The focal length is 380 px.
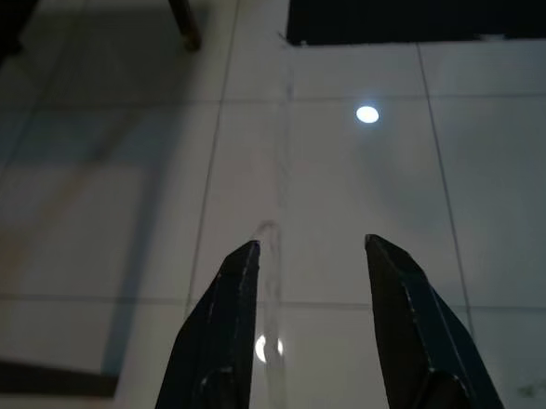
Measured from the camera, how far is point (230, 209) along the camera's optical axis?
2.861 ft

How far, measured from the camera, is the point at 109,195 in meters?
0.92

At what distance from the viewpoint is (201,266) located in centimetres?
81.9

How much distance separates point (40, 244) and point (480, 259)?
0.97 m

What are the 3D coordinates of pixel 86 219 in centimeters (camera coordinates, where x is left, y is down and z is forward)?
(43.6, 3.6, 89.5)

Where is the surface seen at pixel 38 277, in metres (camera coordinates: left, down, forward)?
(0.518, 0.162, 0.849)

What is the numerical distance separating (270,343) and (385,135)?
1.824 feet

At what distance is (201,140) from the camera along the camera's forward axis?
0.97 metres

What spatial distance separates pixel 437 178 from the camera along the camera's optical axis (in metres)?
0.86

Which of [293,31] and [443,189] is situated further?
[293,31]

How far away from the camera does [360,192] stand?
858mm

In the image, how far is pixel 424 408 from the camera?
71 mm

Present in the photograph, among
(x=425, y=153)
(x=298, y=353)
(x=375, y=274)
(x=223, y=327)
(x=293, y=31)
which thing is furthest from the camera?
(x=293, y=31)

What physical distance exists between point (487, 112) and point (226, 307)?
3.394 ft

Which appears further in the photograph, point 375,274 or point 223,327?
point 375,274

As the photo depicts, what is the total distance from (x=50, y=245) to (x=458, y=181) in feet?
3.09

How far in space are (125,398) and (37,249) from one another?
40.4 centimetres

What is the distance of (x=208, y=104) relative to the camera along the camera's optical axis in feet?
3.38

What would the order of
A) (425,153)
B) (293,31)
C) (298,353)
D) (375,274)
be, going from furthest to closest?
(293,31)
(425,153)
(298,353)
(375,274)

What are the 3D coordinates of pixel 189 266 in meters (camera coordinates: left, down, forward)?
(0.179, 0.133, 0.822)

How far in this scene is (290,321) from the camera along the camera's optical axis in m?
0.74

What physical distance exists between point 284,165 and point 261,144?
0.285 feet

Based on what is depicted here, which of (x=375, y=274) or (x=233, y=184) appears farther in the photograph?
(x=233, y=184)
